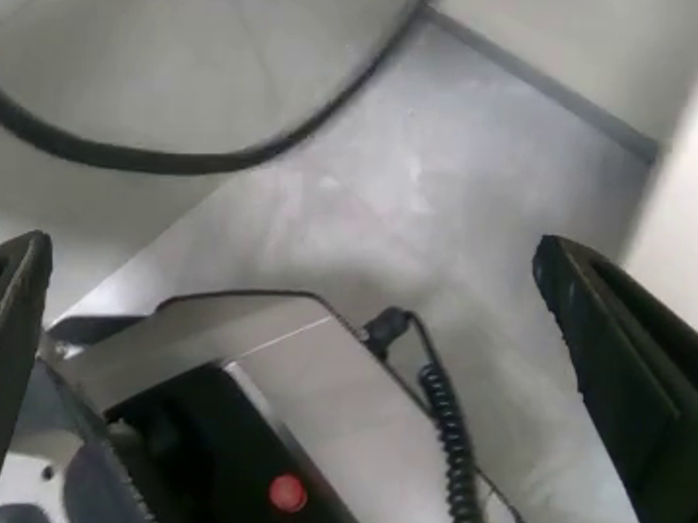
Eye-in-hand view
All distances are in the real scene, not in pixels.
The point at (347, 105) and the point at (214, 343) sit about 453 millimetres from each other.
In this photo, of the point at (98, 374) and the point at (611, 510), the one closer to the camera is the point at (98, 374).
In camera coordinates, the point at (214, 343) has a depth of 573 millimetres.
Between the point at (592, 197) and the point at (49, 405), the more distant from the lens is the point at (592, 197).
The Euclidean distance from the point at (592, 197) to the point at (49, 405) measures 637 millimetres.
The estimated distance from the point at (230, 251) to the point at (611, 510) is 519 millimetres.
